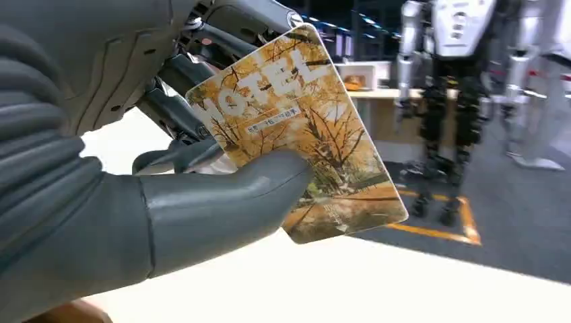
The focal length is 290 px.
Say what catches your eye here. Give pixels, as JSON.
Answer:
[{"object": "card", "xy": [302, 128]}]

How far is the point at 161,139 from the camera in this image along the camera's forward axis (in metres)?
0.503

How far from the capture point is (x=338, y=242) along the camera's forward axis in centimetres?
42.9
